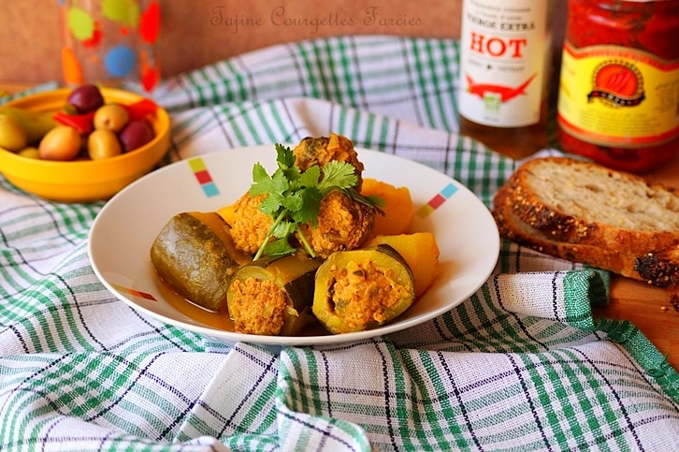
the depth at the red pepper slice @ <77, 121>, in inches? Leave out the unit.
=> 31.4
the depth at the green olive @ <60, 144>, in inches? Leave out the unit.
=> 30.7
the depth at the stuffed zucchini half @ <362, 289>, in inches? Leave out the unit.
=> 24.1
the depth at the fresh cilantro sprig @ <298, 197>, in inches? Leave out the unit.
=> 24.9
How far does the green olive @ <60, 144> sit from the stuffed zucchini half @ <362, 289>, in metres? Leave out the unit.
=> 0.260
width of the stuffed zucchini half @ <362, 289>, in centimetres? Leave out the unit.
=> 5.1
